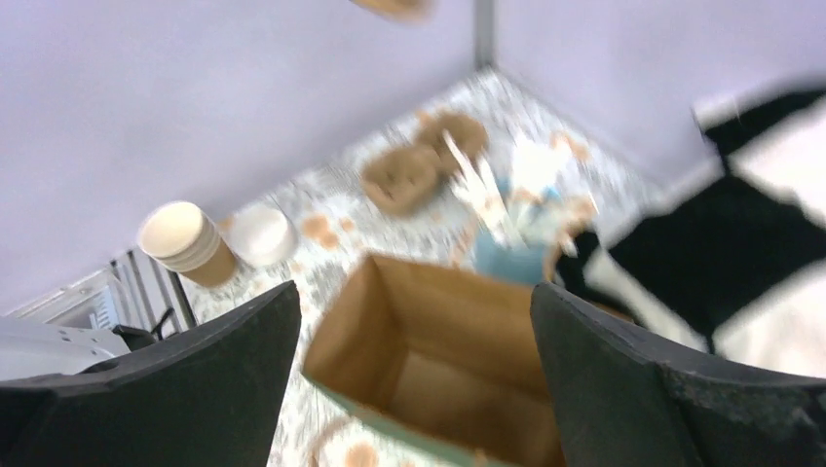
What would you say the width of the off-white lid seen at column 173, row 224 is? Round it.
9 cm.
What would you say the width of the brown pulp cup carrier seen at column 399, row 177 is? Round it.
12 cm.
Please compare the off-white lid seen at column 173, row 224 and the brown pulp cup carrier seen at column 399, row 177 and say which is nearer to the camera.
The off-white lid.
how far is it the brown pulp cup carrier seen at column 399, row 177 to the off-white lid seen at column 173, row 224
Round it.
33 cm.
